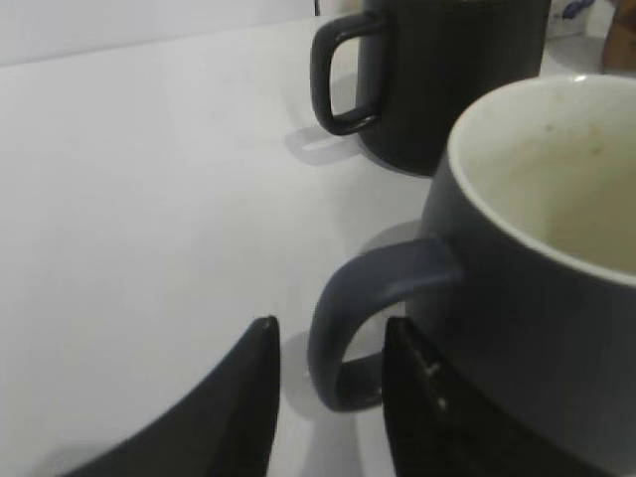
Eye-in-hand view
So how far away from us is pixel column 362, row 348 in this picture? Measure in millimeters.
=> 169
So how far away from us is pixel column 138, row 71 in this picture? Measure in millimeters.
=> 346
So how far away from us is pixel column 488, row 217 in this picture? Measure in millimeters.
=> 104
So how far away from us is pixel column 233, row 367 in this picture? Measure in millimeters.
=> 91
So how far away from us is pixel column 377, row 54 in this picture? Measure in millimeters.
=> 216
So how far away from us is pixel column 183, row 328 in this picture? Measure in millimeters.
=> 181
